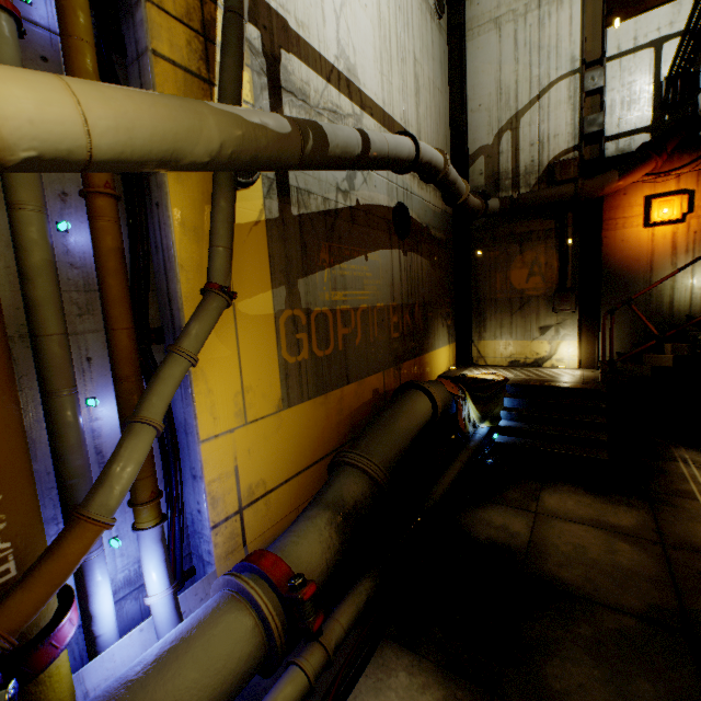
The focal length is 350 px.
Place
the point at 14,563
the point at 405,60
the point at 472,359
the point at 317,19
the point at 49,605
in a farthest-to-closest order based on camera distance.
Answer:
1. the point at 472,359
2. the point at 405,60
3. the point at 317,19
4. the point at 49,605
5. the point at 14,563

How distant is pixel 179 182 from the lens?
3.71m

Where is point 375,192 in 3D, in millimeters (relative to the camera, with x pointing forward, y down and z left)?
(7113, -3212, -500)

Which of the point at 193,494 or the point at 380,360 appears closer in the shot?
the point at 193,494

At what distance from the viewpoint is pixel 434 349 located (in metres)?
10.0

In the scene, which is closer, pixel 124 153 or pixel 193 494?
pixel 124 153

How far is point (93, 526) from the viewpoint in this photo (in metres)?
2.56

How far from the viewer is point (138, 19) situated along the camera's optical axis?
136 inches

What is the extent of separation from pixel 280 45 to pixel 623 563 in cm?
819

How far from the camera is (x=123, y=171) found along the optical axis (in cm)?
240

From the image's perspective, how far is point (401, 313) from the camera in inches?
324

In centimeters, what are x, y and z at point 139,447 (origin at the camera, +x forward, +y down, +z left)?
(291, 80, 175)

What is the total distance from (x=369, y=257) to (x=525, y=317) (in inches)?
241

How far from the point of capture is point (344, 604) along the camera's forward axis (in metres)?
3.66

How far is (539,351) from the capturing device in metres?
10.5

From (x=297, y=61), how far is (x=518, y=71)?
800 centimetres

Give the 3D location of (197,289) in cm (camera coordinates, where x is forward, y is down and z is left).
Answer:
(391, -68, 170)

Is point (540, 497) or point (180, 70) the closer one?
point (180, 70)

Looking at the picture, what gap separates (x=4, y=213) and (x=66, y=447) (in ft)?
6.67

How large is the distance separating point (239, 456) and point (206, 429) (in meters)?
0.63

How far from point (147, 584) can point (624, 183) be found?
11833mm

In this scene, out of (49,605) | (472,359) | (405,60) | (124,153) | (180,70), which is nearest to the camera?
(124,153)

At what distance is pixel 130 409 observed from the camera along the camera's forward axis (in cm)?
340
